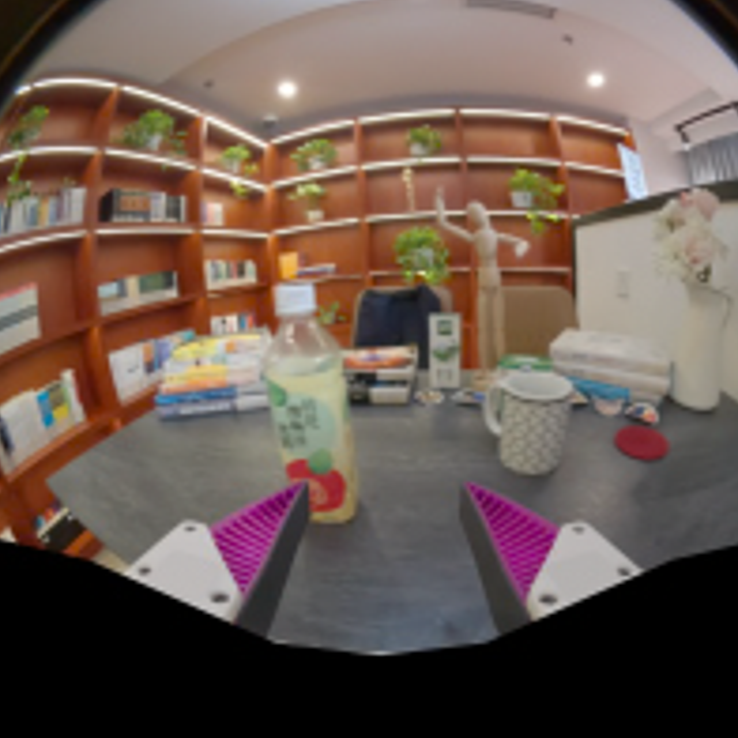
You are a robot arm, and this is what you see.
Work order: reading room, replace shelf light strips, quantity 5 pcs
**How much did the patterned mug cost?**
The photo can't tell us what the mug cost.

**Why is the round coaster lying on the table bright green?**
The round coaster on the table is actually red, not green.

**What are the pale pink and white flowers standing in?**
A white vase

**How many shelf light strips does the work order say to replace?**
The work order says to replace 5 pcs.

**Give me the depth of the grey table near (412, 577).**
Close to 0.2 m.

